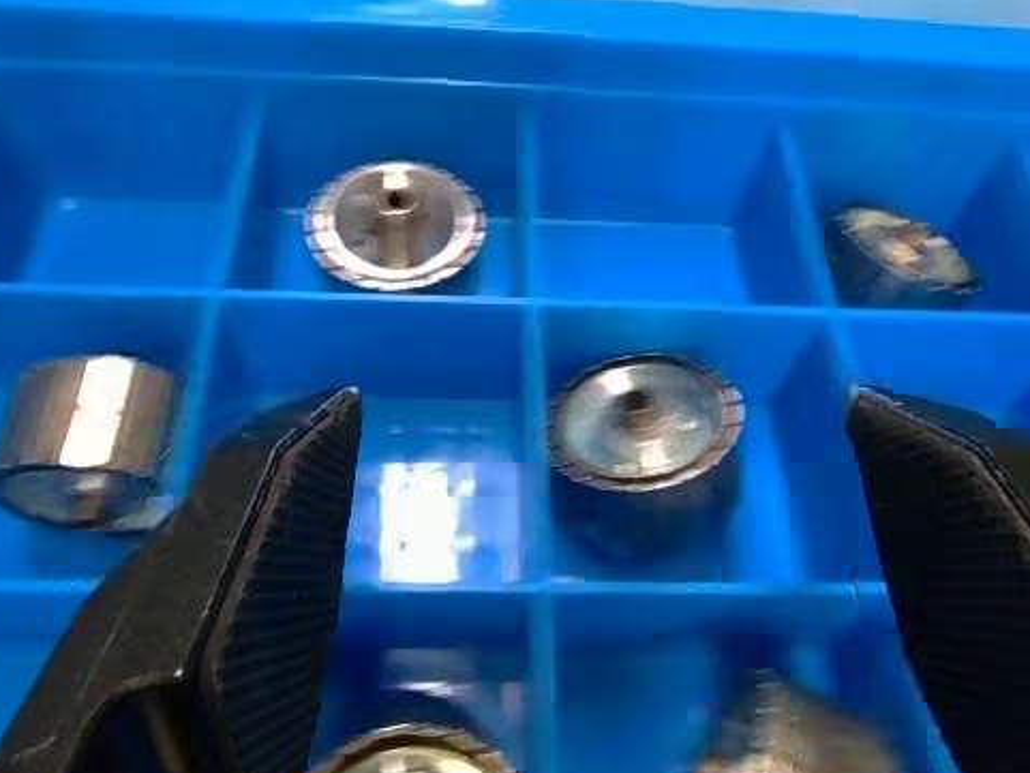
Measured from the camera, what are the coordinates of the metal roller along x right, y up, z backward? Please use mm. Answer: -67, -21, -130
